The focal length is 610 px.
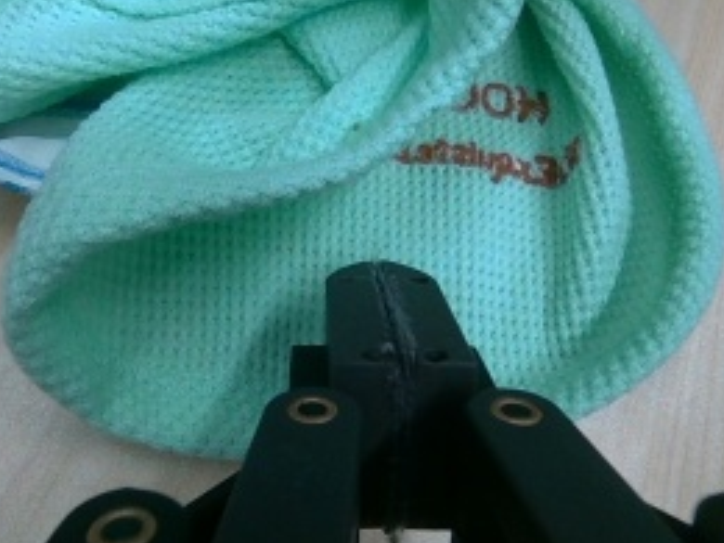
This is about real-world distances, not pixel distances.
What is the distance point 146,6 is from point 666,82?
0.108 metres

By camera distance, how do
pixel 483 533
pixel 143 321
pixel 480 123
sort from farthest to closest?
pixel 480 123, pixel 143 321, pixel 483 533

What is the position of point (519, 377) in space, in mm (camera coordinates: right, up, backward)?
(26, -18, -104)

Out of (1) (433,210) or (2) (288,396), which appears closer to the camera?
(2) (288,396)

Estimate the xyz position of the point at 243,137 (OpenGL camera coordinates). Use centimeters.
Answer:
(-2.0, 2.2, -9.9)

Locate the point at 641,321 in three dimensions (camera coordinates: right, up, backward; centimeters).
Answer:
(5.5, -1.0, -12.3)

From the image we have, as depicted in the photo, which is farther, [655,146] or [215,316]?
[655,146]

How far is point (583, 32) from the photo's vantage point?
130 mm

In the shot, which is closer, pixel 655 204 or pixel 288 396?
pixel 288 396

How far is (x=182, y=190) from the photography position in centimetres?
8.0

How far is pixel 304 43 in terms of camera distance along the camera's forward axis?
0.119m

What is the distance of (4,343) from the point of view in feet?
0.337

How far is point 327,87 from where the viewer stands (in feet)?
0.370

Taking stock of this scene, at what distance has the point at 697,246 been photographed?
127 mm

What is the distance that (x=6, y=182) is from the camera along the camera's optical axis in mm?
86

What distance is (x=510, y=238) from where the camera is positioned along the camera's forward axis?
12.5 centimetres

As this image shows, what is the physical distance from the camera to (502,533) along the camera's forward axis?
0.063 meters

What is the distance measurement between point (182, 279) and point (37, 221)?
24 millimetres

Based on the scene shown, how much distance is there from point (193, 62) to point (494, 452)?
0.260 ft

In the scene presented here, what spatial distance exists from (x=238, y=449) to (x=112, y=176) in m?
0.043

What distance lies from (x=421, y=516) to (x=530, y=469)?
0.021 m

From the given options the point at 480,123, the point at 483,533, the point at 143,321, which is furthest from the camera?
the point at 480,123

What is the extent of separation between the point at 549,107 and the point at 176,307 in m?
0.090
